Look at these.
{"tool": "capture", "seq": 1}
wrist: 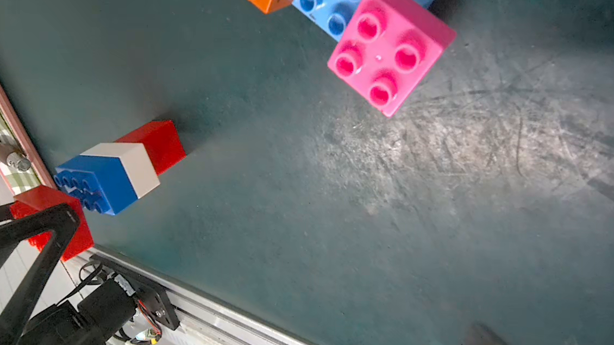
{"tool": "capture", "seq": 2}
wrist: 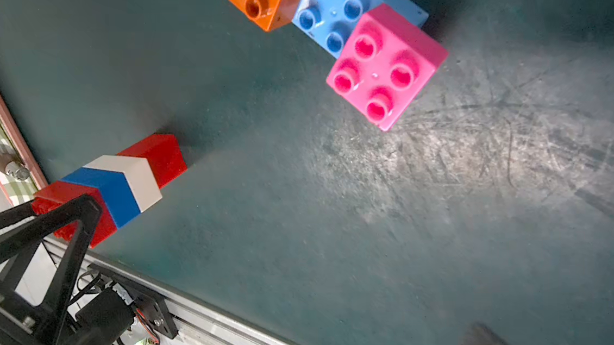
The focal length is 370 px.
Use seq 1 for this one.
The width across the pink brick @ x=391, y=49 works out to 3.1 cm.
